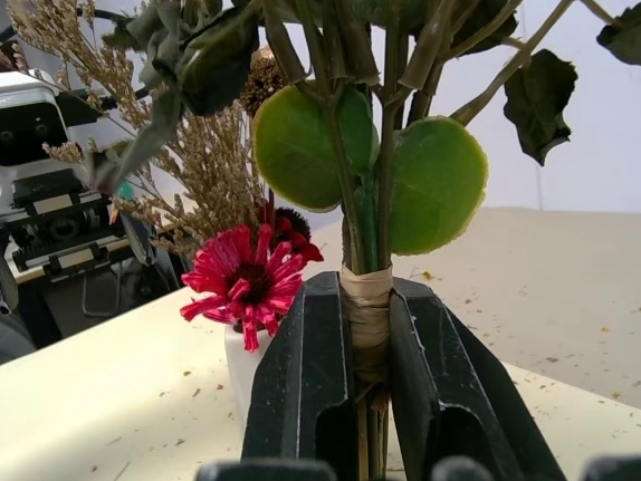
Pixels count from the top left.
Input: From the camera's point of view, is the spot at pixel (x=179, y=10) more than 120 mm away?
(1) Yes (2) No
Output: 2
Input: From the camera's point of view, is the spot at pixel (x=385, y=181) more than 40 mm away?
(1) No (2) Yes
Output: 2
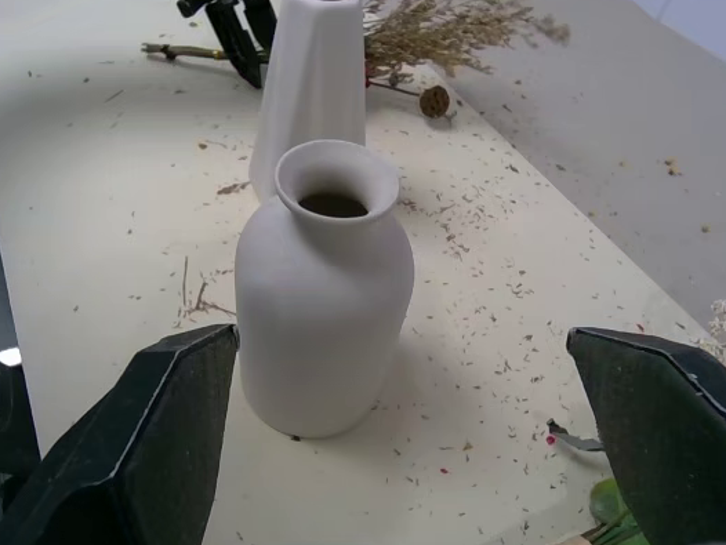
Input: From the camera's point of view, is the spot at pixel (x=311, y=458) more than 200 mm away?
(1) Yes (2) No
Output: 1
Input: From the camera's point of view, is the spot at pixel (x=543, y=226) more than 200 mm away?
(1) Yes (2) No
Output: 1
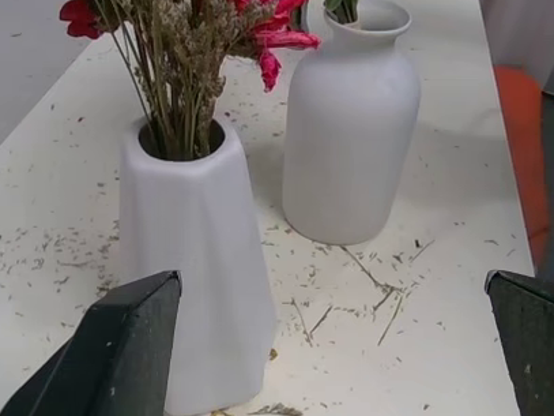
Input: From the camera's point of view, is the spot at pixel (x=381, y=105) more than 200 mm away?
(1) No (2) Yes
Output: 2
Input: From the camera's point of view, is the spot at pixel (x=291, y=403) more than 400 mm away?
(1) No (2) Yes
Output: 1
